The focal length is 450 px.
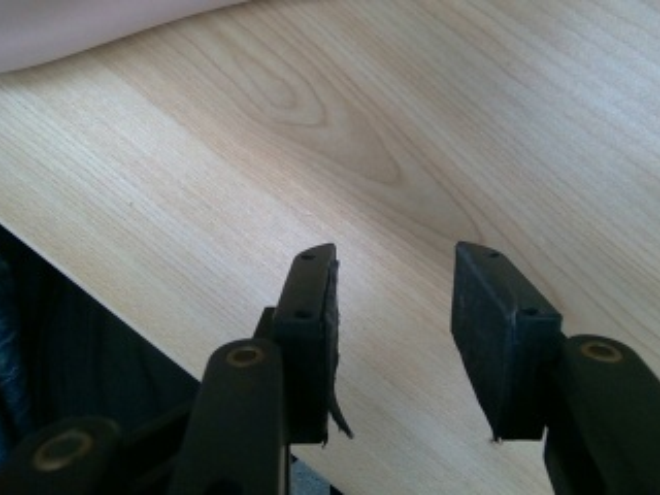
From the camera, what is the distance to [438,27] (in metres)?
0.162

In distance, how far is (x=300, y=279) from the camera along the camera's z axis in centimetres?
8.9

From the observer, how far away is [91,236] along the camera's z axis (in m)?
0.191

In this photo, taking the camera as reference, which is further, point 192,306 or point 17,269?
point 17,269

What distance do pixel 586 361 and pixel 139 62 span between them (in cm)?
18.4

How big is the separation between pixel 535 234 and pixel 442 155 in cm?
4.6

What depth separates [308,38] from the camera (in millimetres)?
169

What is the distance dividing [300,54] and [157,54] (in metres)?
0.056

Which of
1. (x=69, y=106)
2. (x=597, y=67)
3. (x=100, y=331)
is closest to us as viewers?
(x=597, y=67)

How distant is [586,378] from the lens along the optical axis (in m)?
0.062

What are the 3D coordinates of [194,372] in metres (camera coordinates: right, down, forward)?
(-0.056, 0.053, 0.193)

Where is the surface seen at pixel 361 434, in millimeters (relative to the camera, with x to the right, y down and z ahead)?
(14, 77, 185)

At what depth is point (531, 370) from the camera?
71mm

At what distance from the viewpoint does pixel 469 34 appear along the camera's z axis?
0.161m

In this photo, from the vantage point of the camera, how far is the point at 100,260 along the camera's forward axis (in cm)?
19.2

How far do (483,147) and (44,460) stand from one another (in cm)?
15.6

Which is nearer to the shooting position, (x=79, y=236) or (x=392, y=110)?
(x=392, y=110)

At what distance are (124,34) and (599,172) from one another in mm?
181

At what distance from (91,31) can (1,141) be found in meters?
0.069

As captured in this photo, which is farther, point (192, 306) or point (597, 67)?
point (192, 306)

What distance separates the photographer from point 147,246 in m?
0.188

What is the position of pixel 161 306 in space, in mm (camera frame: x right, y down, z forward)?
(-69, 24, 190)

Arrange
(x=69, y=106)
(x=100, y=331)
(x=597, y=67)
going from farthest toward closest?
(x=100, y=331) > (x=69, y=106) > (x=597, y=67)
